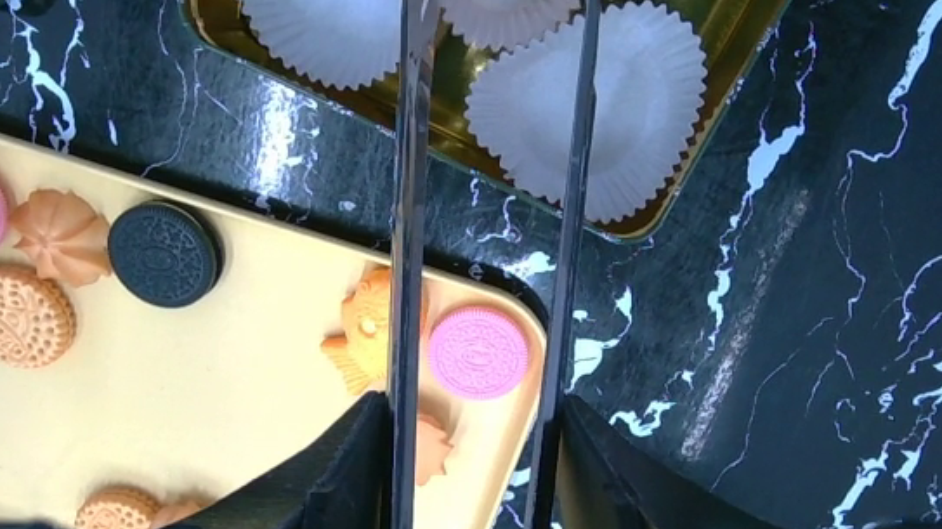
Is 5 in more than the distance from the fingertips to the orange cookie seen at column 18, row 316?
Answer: no
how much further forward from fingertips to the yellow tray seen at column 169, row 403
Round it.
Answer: Around 4 in forward.
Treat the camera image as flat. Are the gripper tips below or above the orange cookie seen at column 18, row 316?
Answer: In the camera image, the gripper tips are below the orange cookie seen at column 18, row 316.
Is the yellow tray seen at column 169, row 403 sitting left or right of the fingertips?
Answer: Left, that's it.
